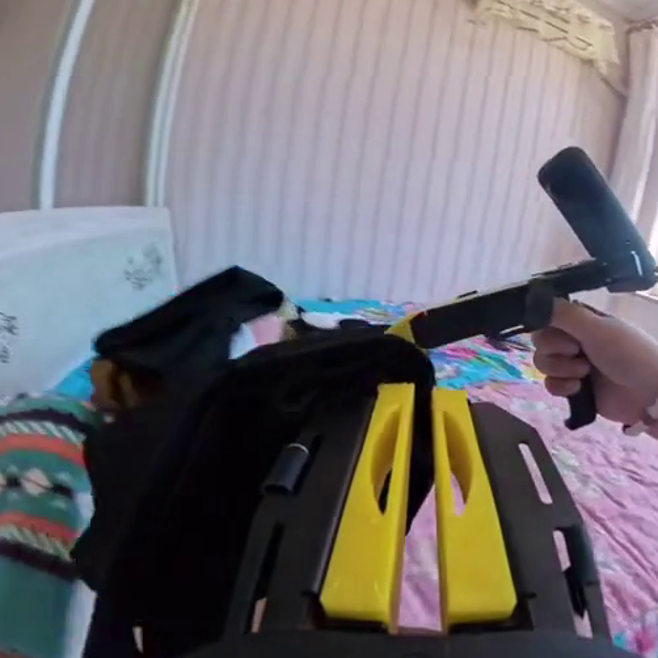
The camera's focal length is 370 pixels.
Operator: Compute the depth of the spot at (236, 214) in camera coordinates. I need it in metres.
Robot: 2.0
Operator: Give me the depth of the spot at (635, 576). I need it in metres.
Robot: 0.4
Operator: Say the depth of the spot at (393, 54). I need it in metres.
Robot: 1.8
Operator: From where this photo was taken, how far away is the spot at (294, 161)? I need it in metres.
Robot: 2.0
Operator: Distance between the spot at (635, 576) and the spot at (393, 54) please
I need it in metres.
Robot: 2.5
Operator: Distance of the spot at (608, 133) from the lens? I need it in metres.
Robot: 2.0
Operator: Straight-line distance, the spot at (619, 165) to the spot at (608, 133)? I need it in metres.
Robot: 0.3
